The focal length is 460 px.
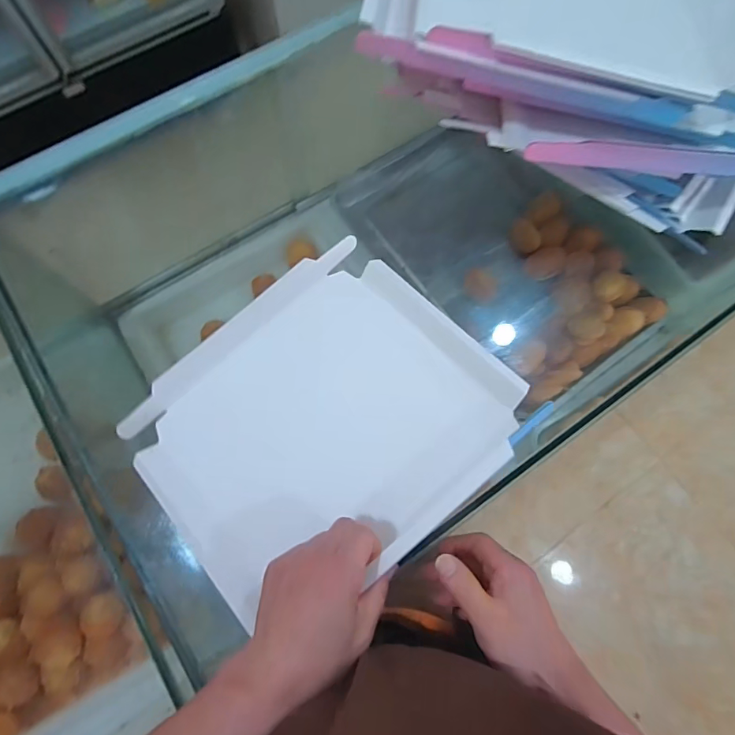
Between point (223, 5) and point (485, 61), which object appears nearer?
point (485, 61)

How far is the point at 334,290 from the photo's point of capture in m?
0.502

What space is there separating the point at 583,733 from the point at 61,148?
0.781 m

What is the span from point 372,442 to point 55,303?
621 millimetres

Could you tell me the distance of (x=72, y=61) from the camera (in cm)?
145.8

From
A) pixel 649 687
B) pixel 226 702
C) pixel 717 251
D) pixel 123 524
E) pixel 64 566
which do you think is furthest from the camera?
pixel 649 687

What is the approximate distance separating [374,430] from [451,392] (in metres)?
0.089

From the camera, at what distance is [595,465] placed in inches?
58.53

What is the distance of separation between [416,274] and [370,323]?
45.3cm

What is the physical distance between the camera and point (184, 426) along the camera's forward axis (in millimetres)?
465

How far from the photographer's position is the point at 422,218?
3.215 feet

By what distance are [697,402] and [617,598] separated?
685 millimetres

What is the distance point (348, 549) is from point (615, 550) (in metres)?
1.357

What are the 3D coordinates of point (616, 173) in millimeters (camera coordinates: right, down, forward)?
(291, -227, 537)

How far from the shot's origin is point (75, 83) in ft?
4.916

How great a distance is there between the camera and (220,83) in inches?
25.45

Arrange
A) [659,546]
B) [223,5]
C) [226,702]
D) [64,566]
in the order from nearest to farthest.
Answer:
[226,702] < [64,566] < [659,546] < [223,5]

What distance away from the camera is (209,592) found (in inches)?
17.49

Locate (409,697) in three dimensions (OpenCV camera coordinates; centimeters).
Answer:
(2.7, 21.1, 29.3)

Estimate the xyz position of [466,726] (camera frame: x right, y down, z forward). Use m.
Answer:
(0.059, 0.213, 0.272)

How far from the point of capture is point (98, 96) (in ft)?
5.115

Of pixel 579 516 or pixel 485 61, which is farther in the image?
pixel 579 516

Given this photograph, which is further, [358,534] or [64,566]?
[64,566]
